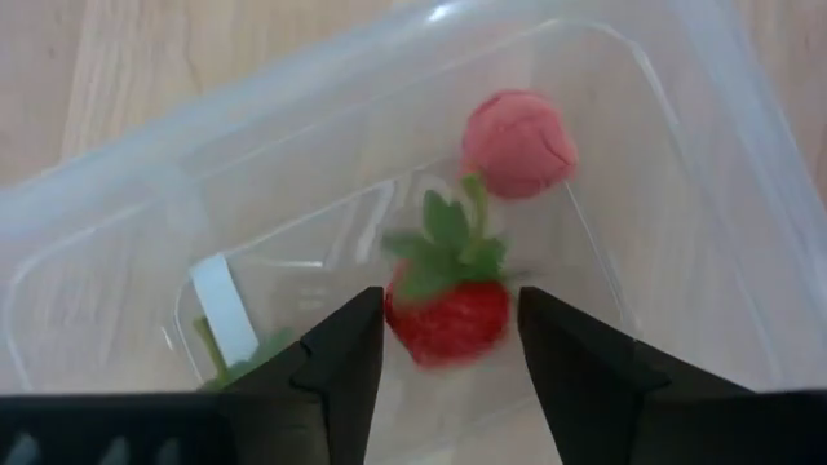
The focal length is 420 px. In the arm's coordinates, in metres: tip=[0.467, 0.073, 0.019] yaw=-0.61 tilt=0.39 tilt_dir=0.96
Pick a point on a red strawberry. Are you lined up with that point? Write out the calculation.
Red strawberry: at (445, 320)
Going straight down, the gripper lands at: (455, 309)
Error right in the image ~ -0.003 m
Error up in the image ~ -0.003 m
Image right, in the arm's axes = (cos(yaw), sin(yaw)) = (cos(-0.61), sin(-0.61)) = (0.820, -0.573)
Image up, in the arm's axes = (-sin(yaw), cos(yaw)) = (0.573, 0.820)
Move = error right * image right + error up * image up = -0.003 * (0.820, -0.573) + (-0.003) * (0.573, 0.820) = (-0.004, -0.001) m
Target = tip + move = (0.467, 0.073) + (-0.004, -0.001) = (0.463, 0.072) m
Distance to move = sqrt((-0.004)**2 + (-0.001)**2) = 0.004 m
Lined up (within 0.02 m)? 0.004 < 0.02, so yes
